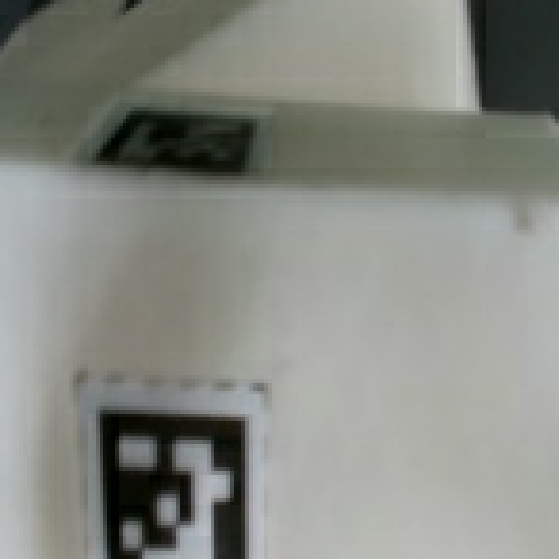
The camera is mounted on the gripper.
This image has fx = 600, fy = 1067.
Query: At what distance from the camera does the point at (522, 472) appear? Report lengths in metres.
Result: 0.081 metres
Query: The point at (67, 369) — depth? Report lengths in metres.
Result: 0.082 metres
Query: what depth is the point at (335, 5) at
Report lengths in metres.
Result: 0.111 metres
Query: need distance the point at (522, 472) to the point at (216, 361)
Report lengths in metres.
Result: 0.043 metres
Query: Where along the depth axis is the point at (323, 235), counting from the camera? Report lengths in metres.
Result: 0.077 metres
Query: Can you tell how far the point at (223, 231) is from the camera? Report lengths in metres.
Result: 0.077 metres
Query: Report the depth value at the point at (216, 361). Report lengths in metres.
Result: 0.081 metres
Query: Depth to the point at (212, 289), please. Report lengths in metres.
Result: 0.079 metres
